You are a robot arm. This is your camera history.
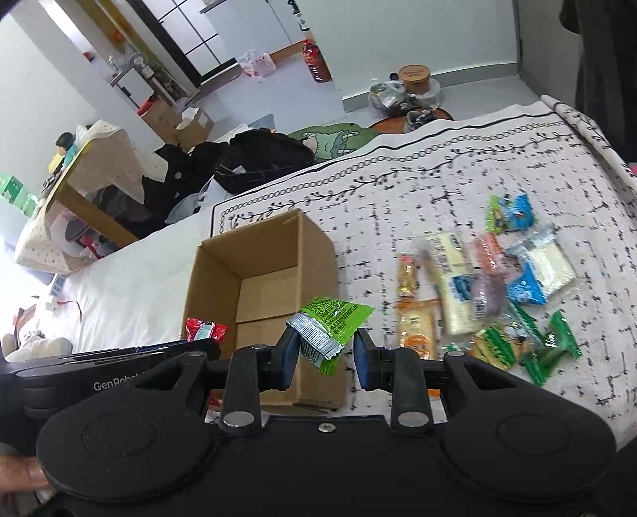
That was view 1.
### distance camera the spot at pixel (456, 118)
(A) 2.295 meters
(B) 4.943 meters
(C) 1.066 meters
(C)

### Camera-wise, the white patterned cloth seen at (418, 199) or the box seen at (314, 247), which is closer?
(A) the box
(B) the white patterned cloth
(A)

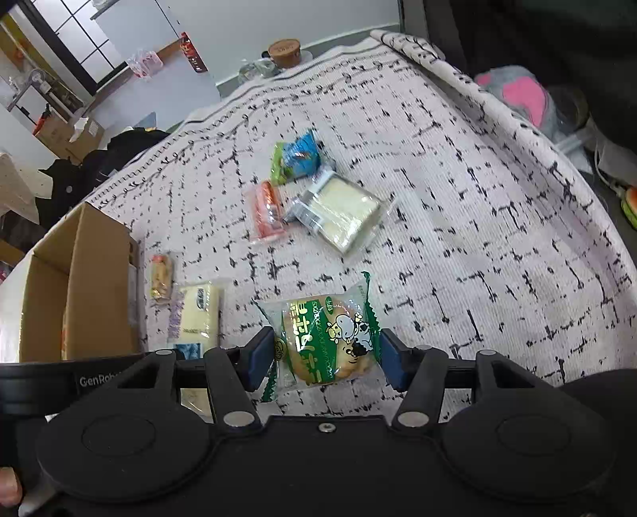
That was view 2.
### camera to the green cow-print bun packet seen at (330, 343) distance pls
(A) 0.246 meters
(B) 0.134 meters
(B)

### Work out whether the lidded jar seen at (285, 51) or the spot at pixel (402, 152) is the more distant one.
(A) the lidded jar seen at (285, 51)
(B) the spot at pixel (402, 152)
(A)

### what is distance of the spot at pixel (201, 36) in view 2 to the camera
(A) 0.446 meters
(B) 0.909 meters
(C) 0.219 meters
(B)

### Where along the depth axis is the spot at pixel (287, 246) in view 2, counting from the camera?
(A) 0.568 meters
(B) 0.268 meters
(B)

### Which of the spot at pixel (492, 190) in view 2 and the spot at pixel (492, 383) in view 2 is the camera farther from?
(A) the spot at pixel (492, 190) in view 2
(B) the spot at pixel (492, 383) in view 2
(A)

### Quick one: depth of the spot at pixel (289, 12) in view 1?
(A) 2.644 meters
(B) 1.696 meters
(B)

